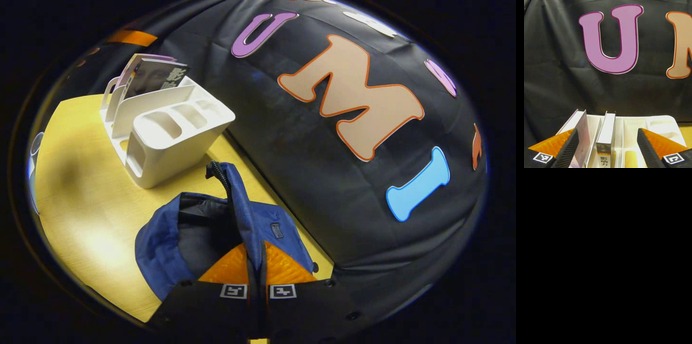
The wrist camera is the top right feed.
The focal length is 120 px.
**Question:** From the camera, how far is the white bookshelf @ column 631, row 126?
**Answer:** approximately 0.394m

**Question:** What's the length of the vector from point column 652, row 26 to the white bookshelf @ column 631, row 126?
**Answer:** approximately 0.442m

**Question:** Is point column 683, row 109 nearer to the point the photo was taken from than point column 664, row 59? Yes or no?
**Answer:** no

**Question:** Guess how far point column 676, row 85 is from the lens.
**Answer:** approximately 0.441m

**Question:** Compare point column 534, row 21 with point column 652, row 26: which one is closer to the camera?
**Answer:** point column 652, row 26

**Question:** What's the distance from my viewpoint to point column 552, row 64?
**Answer:** approximately 0.563m

